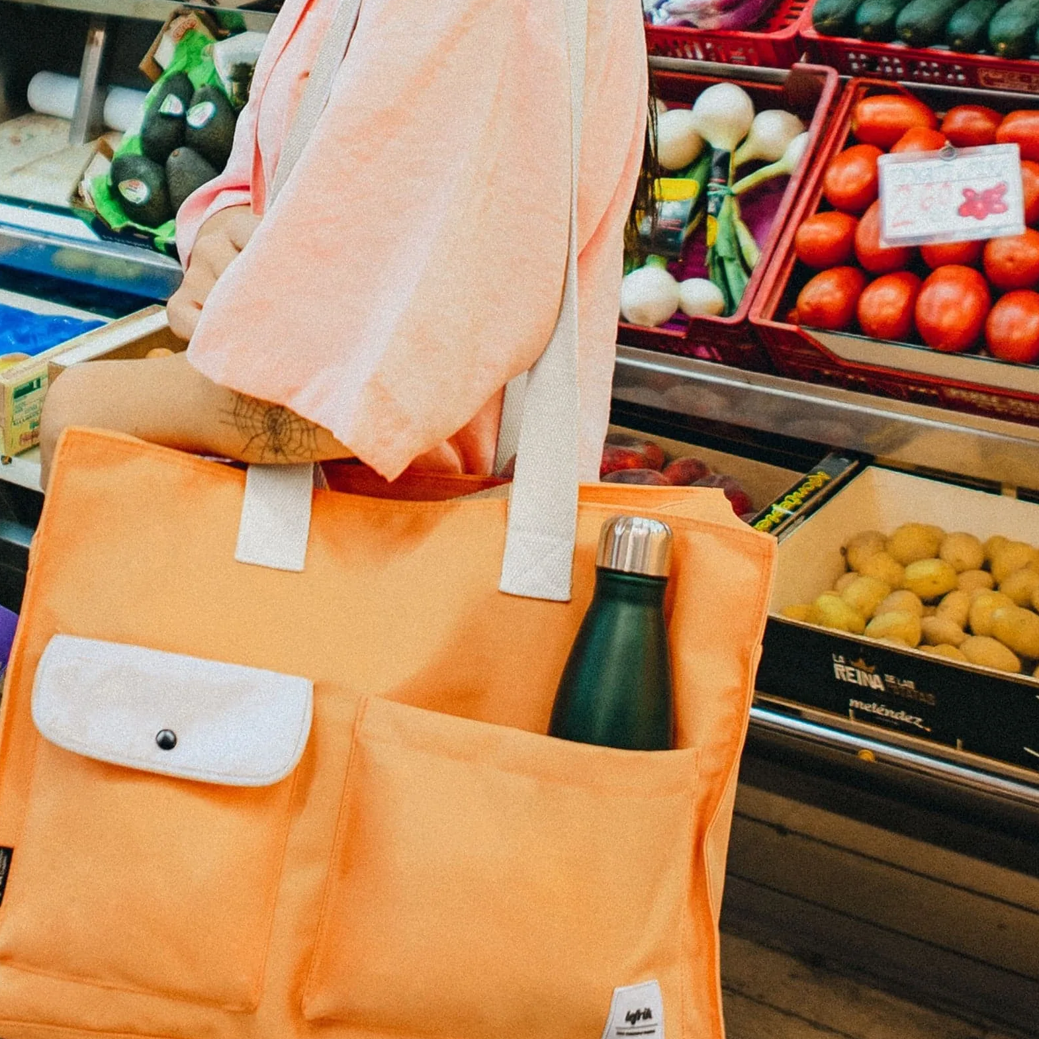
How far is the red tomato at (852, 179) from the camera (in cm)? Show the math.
Endpoints: (856, 144), (855, 214)
Actual span ≈ 10.5 cm
Apparent span = √((856 − 855)² + (214 − 144)²) = 70 px
Focal length ≈ 1810 px
Distance = focal length × actual span ÷ apparent span = 1810 × 10.5 ÷ 70 = 271.5 cm
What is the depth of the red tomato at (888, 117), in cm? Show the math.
Endpoints: (850, 120), (935, 120)
Actual span ≈ 13.0 cm
Apparent span = 935 − 850 = 85 px
Distance = focal length × actual span ÷ apparent span = 1810 × 13.0 ÷ 85 = 276.8 cm
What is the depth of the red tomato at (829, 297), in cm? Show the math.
Endpoints: (797, 296), (859, 296)
Actual span ≈ 9.2 cm
Apparent span = 859 − 797 = 62 px
Distance = focal length × actual span ÷ apparent span = 1810 × 9.2 ÷ 62 = 268.6 cm
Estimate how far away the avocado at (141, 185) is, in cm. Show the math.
Endpoints: (141, 151), (141, 225)
Actual span ≈ 13.2 cm
Apparent span = 225 − 151 = 74 px
Distance = focal length × actual span ÷ apparent span = 1810 × 13.2 ÷ 74 = 322.9 cm
